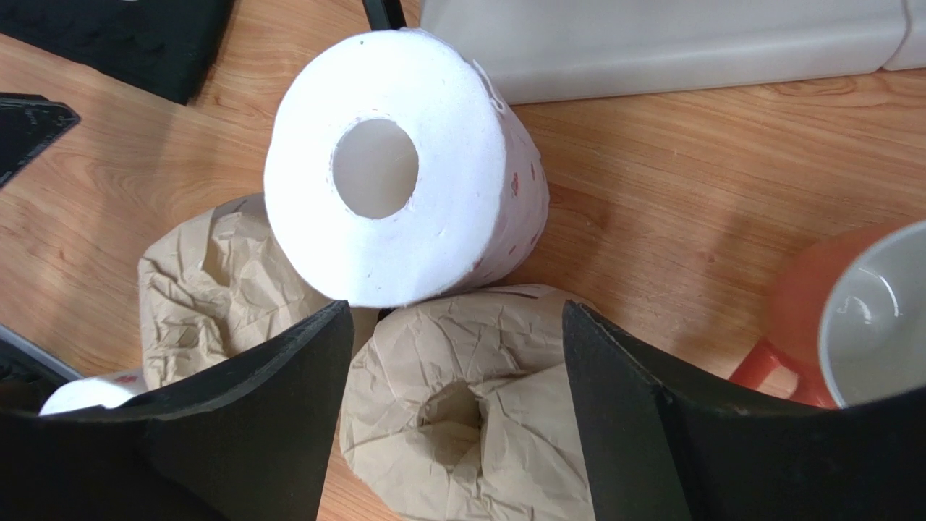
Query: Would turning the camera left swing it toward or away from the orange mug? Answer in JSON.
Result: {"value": "away from"}
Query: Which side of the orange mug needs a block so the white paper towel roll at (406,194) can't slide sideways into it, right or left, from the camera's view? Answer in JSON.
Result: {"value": "left"}
